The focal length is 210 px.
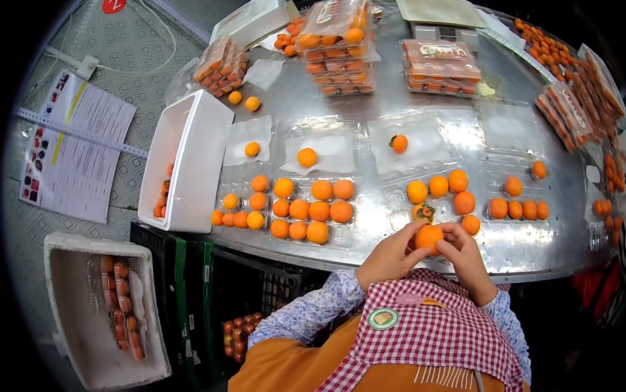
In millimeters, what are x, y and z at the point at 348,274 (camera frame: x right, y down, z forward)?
(56, 128, 325)

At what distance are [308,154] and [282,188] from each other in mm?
112

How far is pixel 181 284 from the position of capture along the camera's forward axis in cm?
51.5

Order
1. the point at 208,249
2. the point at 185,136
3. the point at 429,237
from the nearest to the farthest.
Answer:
the point at 429,237, the point at 185,136, the point at 208,249

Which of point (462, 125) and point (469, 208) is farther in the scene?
point (462, 125)

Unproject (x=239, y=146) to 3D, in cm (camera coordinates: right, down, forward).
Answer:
(-25.5, -17.0, 69.0)

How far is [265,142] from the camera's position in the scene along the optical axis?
2.101 ft

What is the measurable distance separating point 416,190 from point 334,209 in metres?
0.192

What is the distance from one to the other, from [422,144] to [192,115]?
0.684m

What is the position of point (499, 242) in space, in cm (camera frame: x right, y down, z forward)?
(45.3, 11.1, 35.6)

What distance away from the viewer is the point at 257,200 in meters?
0.587

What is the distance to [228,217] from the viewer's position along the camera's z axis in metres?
0.603

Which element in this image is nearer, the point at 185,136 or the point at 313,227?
the point at 313,227

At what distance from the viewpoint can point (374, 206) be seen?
49.9cm

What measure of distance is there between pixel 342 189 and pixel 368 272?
0.236 meters

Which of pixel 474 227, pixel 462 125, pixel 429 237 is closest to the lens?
pixel 429 237

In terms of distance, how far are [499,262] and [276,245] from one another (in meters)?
0.605

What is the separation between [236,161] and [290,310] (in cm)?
51.9

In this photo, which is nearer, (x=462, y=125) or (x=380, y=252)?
(x=380, y=252)

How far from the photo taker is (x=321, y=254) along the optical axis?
516 mm

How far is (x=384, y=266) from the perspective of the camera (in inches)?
11.86

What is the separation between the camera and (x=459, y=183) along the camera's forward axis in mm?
388

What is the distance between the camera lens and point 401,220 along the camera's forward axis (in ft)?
1.527
